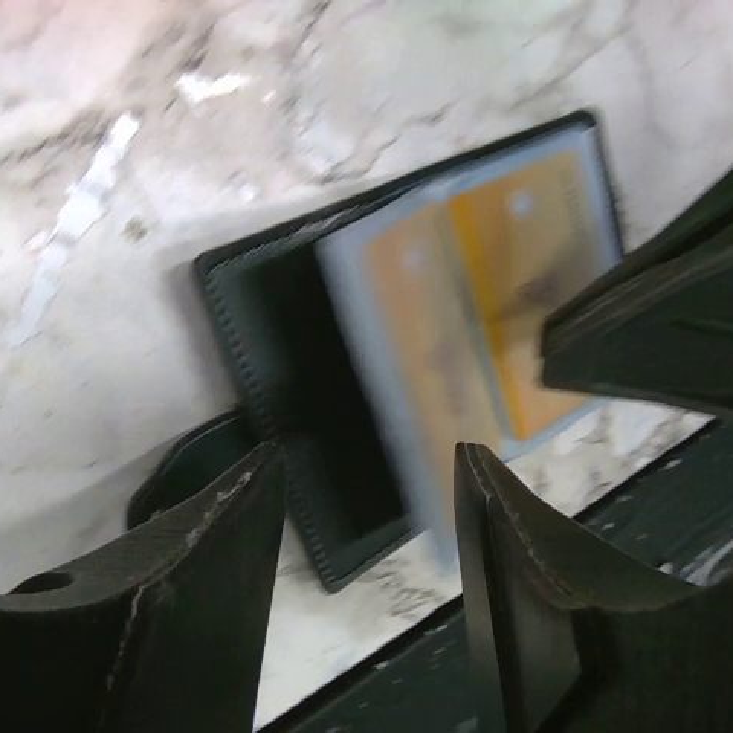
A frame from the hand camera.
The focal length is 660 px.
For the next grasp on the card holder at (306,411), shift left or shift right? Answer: The card holder at (306,411)? left.
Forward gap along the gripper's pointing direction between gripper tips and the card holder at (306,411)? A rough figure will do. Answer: Approx. 3 cm.
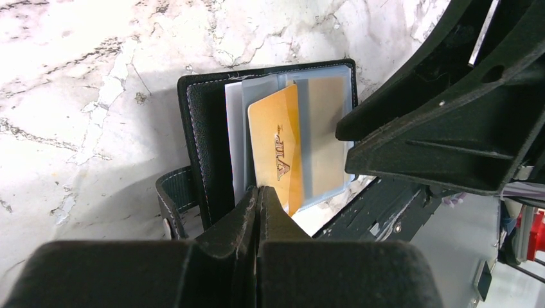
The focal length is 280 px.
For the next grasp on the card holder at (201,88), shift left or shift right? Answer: The card holder at (201,88)? left.
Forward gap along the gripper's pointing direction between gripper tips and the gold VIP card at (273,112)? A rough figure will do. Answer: Approx. 4 cm.
